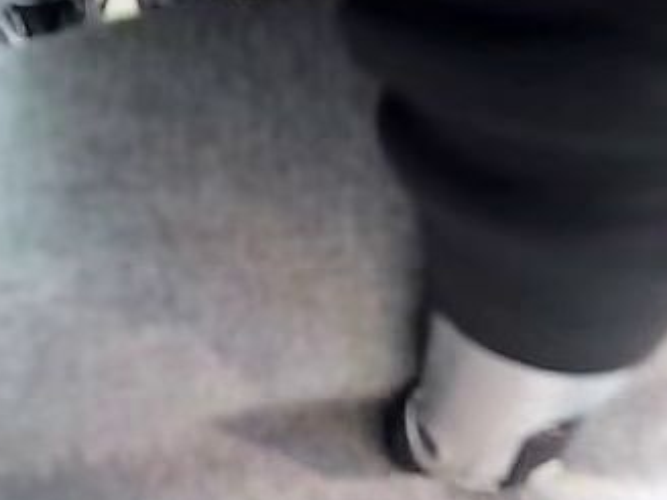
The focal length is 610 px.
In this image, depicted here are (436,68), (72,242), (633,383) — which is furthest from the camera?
(633,383)

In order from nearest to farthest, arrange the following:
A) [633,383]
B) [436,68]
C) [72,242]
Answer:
[436,68] → [72,242] → [633,383]

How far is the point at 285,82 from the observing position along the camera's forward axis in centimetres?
9.5

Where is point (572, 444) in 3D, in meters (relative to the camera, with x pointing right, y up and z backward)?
(0.044, -0.036, -0.119)

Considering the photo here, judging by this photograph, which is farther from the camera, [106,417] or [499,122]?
[106,417]

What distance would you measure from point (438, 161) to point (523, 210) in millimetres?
11

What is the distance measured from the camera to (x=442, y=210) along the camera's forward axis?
0.075 m

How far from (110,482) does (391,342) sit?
0.176 feet

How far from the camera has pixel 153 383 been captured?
0.101 m

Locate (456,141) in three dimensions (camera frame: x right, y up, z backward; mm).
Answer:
(13, 12, -70)

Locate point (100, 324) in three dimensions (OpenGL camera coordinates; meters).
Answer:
(-0.038, -0.012, -0.096)

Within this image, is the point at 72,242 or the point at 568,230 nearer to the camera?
the point at 568,230

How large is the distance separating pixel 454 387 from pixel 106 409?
57 mm

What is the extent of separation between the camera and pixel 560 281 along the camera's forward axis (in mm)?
75

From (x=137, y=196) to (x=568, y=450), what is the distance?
9.1 centimetres

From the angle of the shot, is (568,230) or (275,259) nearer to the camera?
(568,230)

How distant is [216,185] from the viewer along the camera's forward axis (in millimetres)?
96

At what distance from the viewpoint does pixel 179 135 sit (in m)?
0.095

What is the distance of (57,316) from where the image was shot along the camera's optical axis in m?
0.094

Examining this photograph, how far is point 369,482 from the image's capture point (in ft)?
0.378

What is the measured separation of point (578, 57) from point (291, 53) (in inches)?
1.94

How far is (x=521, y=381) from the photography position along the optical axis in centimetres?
9.1
